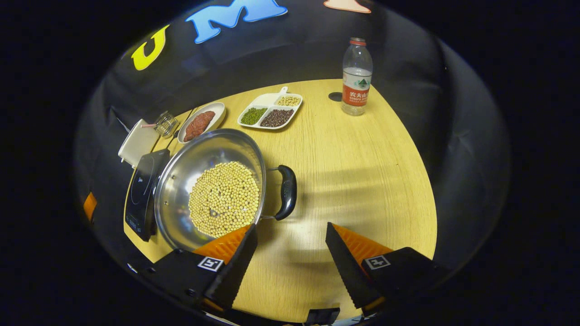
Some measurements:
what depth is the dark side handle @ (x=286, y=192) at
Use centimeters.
About 17.9 centimeters from the camera.
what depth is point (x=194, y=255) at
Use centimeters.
About 6.3 centimeters from the camera.
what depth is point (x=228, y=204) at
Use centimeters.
About 25.3 centimeters from the camera.
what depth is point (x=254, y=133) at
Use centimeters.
About 34.6 centimeters from the camera.
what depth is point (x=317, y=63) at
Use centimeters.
About 38.5 centimeters from the camera.
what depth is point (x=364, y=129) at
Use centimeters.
About 28.3 centimeters from the camera.
